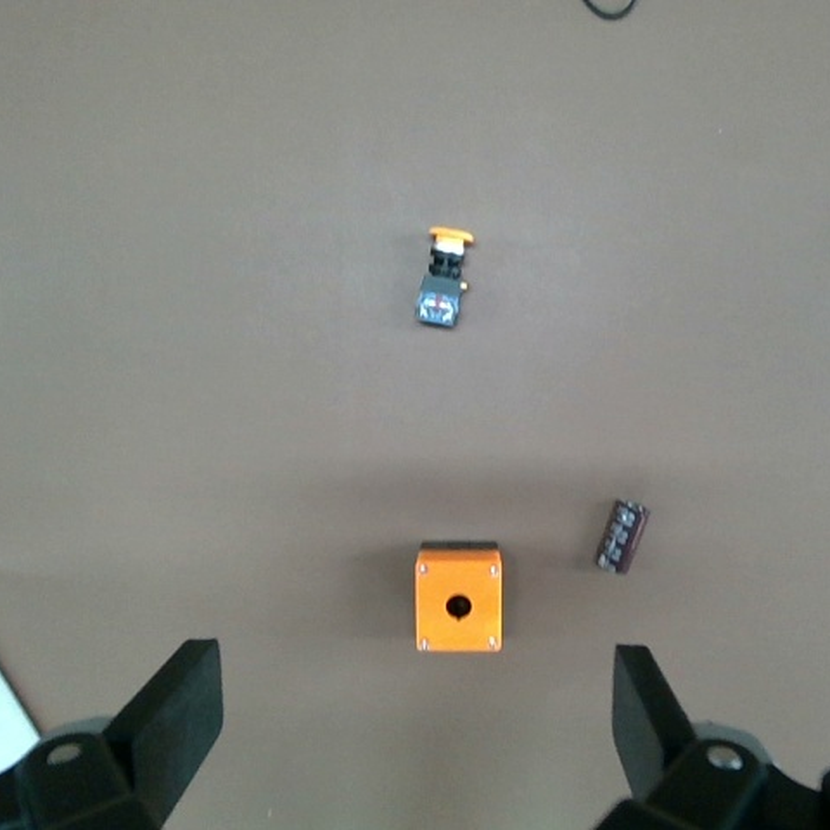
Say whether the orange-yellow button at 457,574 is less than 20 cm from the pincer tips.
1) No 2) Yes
1

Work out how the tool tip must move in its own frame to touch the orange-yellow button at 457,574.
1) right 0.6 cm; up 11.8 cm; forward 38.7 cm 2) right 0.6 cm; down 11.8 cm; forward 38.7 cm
2

